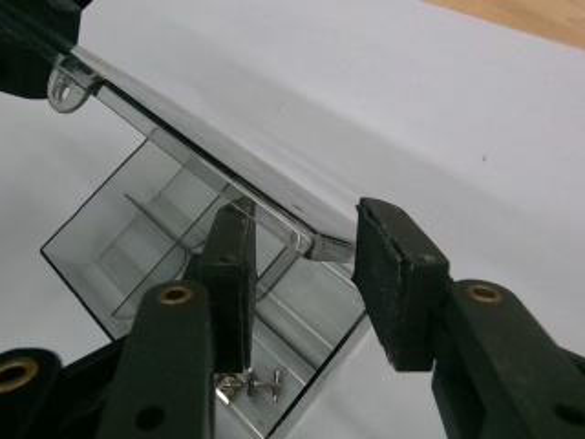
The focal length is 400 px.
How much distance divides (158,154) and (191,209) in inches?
1.73

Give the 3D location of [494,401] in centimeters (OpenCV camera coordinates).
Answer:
(2.8, 2.5, 5.4)

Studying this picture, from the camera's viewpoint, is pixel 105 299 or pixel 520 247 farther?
pixel 105 299

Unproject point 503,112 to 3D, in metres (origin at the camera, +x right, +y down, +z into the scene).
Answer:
(0.139, -0.070, 0.262)

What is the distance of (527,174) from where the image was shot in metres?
0.243

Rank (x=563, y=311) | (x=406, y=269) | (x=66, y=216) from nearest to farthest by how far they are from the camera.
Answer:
(x=406, y=269), (x=563, y=311), (x=66, y=216)

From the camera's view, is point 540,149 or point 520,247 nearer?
point 520,247

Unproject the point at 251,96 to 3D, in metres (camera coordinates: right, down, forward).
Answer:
(-0.033, -0.098, 0.316)

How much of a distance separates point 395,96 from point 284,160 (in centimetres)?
9.2

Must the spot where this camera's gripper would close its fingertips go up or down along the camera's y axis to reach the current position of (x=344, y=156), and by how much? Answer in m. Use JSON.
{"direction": "up", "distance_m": 0.050}

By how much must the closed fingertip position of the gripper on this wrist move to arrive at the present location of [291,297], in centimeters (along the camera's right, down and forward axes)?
(-0.7, 4.1, 13.0)

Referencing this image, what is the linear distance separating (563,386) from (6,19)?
9.50 inches

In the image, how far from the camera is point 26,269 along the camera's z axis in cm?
29.8

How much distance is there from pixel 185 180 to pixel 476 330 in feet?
0.849

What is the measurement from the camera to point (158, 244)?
27.7 cm

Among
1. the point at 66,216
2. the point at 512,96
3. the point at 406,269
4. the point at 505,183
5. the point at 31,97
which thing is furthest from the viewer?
the point at 66,216

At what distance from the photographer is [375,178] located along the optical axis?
26.3 cm

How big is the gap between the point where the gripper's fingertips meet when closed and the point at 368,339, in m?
0.133

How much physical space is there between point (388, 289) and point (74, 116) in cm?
36.6

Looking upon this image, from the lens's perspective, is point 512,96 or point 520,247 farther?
point 512,96

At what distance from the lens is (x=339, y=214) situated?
0.255m

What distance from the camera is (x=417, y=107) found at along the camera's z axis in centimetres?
27.8

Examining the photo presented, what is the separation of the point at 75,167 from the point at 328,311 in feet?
0.803

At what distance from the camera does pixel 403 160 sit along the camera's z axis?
0.264 metres

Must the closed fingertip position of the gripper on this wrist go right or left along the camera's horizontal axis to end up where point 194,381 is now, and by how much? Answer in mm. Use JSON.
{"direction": "left", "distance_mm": 20}

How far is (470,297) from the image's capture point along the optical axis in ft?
0.236

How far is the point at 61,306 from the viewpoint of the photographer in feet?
0.914
